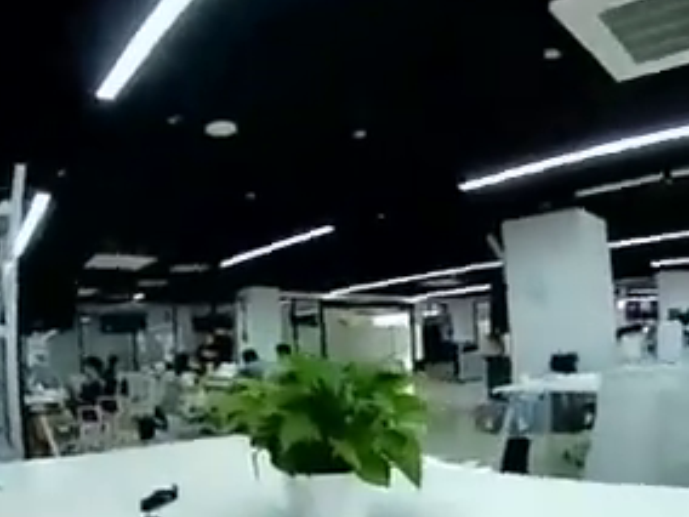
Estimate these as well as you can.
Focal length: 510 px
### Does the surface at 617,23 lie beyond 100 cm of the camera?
yes

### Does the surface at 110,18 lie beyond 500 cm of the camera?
no

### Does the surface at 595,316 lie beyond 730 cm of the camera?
no

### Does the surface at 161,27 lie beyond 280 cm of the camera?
no

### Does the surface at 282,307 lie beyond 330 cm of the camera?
yes

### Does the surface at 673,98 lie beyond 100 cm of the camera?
yes

